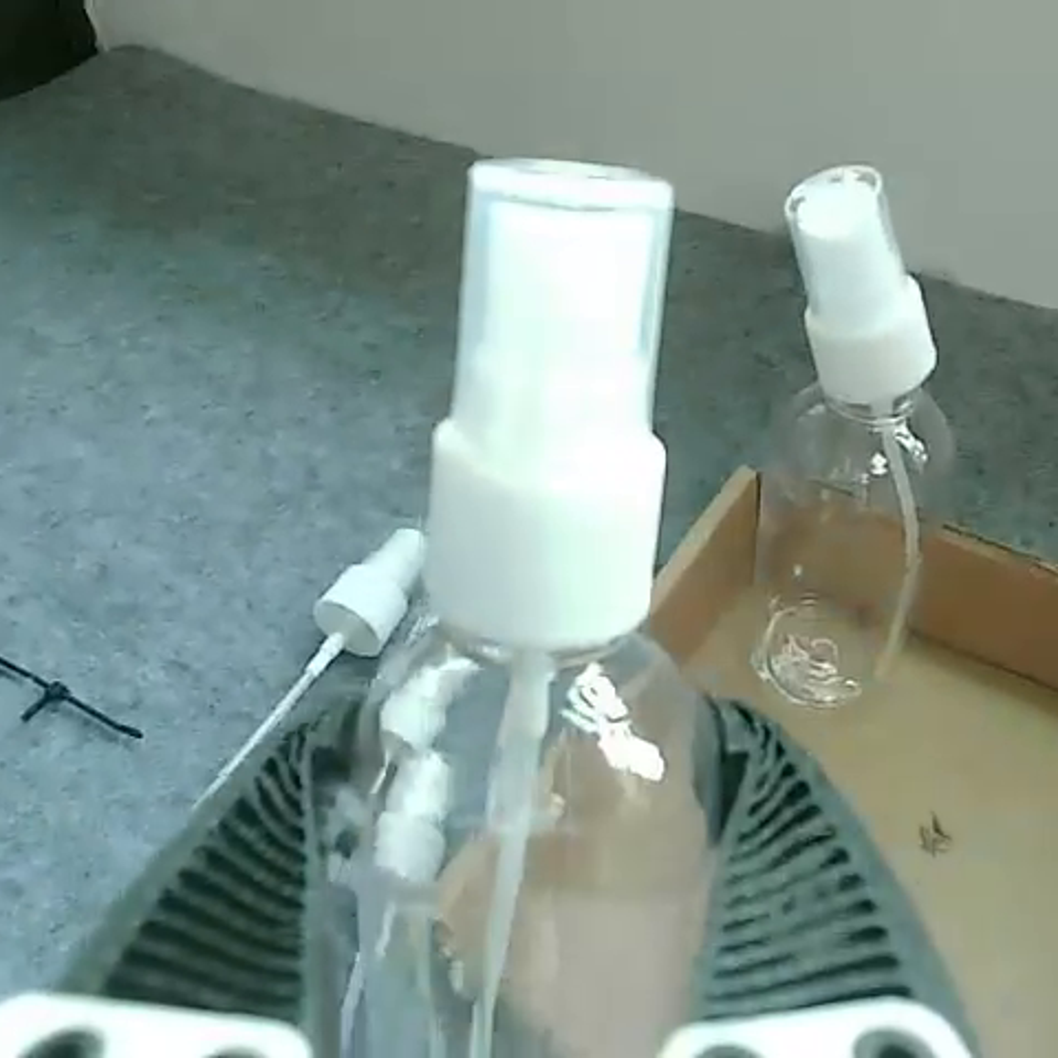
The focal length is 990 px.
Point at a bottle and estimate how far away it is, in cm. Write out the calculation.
Position in the image: (856, 472)
Edges: (774, 430), (952, 446)
Apparent size = √((952 − 774)² + (446 − 430)²) = 179 px
Physical size ≈ 3.7 cm
Depth = focal length × physical size / apparent size = 990 × 3.7 / 179 = 20.5 cm
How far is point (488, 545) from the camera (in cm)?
8.8
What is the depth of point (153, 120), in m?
0.526
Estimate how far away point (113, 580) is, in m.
0.317
